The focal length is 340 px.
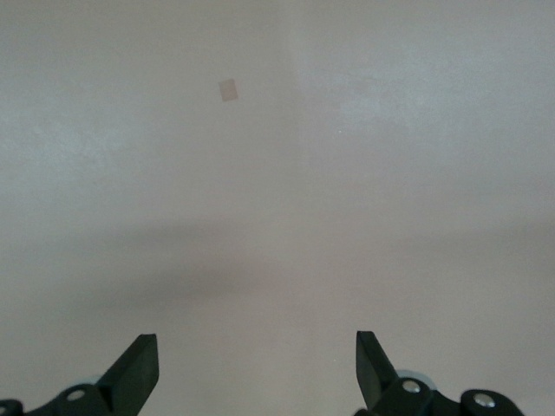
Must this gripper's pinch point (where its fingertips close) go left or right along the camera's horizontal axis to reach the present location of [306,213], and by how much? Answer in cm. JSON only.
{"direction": "right", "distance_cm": 5.2}

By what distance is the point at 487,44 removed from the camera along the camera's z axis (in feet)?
1.598

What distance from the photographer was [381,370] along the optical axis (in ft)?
0.380

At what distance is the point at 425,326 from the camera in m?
0.559

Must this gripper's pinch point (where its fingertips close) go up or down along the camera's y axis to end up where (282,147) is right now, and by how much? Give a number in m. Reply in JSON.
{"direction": "up", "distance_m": 0.159}

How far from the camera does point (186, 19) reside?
1.573ft

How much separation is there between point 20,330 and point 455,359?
28.90 inches

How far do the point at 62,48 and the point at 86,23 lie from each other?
0.165 ft

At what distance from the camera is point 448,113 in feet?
1.650

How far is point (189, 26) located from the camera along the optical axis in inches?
18.94

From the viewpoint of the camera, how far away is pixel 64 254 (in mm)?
535

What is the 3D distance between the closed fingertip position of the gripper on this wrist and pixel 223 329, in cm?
42.6

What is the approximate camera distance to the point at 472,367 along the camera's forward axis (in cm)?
57.2

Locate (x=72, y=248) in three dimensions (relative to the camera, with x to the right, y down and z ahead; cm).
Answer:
(-33.2, 5.8, 53.3)

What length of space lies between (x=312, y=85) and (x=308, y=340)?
0.408 m

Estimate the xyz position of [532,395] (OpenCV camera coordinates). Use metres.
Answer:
(0.439, 0.320, 0.581)

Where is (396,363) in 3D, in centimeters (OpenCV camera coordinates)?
(19.9, 25.9, 57.0)

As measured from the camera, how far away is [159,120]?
1.650 feet

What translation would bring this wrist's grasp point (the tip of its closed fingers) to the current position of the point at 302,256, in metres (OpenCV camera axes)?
(0.046, 0.010, 0.375)

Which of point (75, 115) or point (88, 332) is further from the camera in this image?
point (88, 332)

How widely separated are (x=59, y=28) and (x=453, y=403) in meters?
0.621

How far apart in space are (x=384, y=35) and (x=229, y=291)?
0.457 meters

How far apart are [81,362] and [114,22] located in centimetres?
54.4

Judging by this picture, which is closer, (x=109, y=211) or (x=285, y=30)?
(x=285, y=30)
